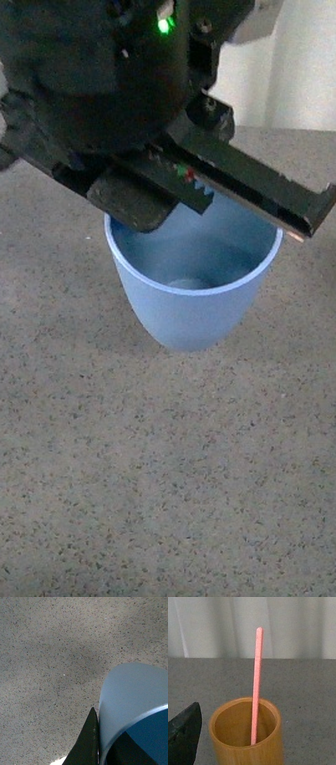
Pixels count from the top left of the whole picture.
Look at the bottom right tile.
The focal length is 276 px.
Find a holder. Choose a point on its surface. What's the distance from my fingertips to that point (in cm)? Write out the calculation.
Where the fingertips would meet: pixel (308, 710), depth ≈ 10.0 cm
Holder: pixel (248, 763), depth ≈ 27.8 cm
Ahead = object depth − fingertip depth = 27.8 − 10.0 = 17.8 cm
Right of the fingertips ≈ -4.6 cm
Down from the fingertips ≈ 9.3 cm
Distance = √(ahead² + right² + down²) = √(17.8² + (-4.6)² + 9.3²) = 20.6 cm
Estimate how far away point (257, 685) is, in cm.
33.0
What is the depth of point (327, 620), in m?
0.62
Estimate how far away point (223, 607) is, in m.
0.65
